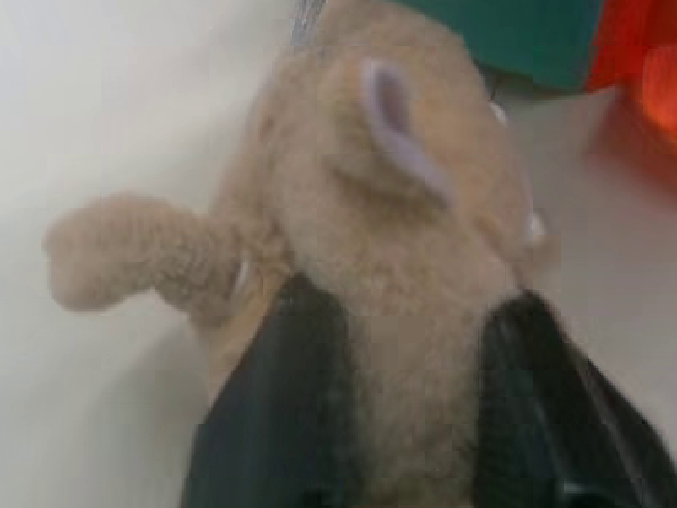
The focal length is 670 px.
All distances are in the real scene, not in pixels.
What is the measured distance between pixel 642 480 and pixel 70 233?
8.1 cm

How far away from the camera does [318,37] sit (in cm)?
11.6

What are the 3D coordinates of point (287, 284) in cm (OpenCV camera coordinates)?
(-0.7, 0.4, 8.7)

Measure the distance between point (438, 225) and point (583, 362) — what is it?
23 mm

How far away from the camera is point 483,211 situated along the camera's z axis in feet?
0.290

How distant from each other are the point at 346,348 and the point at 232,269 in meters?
0.027

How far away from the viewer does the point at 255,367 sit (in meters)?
0.069

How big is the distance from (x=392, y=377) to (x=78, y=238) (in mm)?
52

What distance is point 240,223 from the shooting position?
3.84 inches

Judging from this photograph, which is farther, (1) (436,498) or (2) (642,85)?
(2) (642,85)

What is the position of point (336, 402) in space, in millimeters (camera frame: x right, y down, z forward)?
(0, 14, 65)

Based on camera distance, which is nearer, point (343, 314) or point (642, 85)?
point (343, 314)

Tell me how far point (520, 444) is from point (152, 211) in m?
0.060

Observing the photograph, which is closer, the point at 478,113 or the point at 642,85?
the point at 478,113

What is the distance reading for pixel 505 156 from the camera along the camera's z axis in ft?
0.326

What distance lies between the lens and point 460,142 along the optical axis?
0.094 m

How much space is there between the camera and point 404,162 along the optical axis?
0.266 ft

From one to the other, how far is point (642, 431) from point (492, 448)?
0.049 ft

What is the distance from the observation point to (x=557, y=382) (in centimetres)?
6.8

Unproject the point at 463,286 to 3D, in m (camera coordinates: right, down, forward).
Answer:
(0.015, 0.004, 0.080)

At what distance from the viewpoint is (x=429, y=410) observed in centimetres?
7.6
